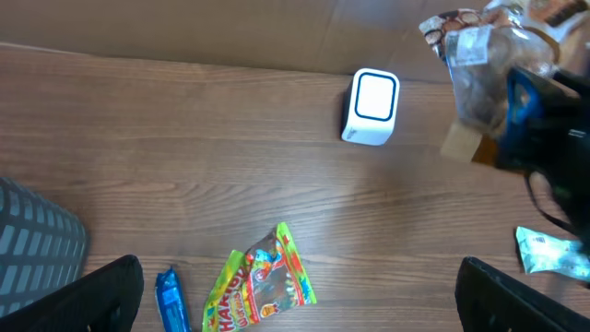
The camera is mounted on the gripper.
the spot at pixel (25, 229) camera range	30.9 cm
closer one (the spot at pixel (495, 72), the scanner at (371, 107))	The spot at pixel (495, 72)
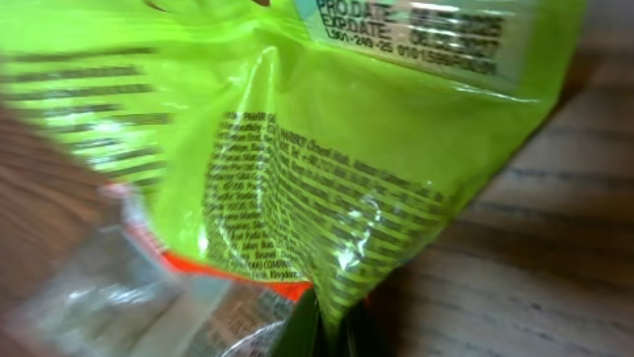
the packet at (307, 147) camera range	12.0 cm
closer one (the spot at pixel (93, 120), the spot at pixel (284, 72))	The spot at pixel (284, 72)
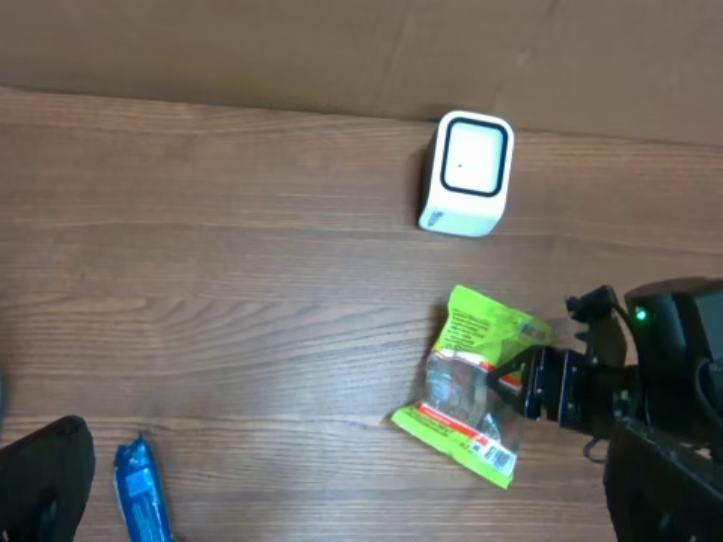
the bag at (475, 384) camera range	53.2 cm
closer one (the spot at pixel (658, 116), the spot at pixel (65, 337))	The spot at pixel (65, 337)
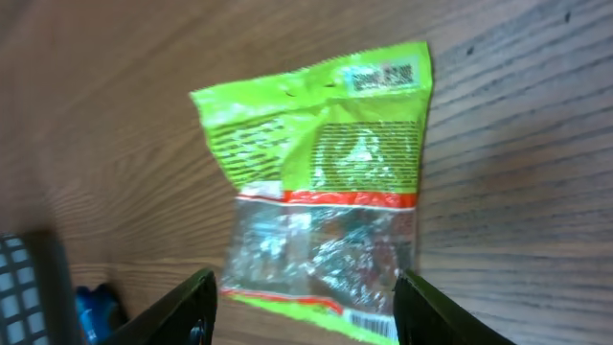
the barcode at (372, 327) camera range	18.9 cm
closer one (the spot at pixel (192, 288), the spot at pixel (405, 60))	The spot at pixel (192, 288)
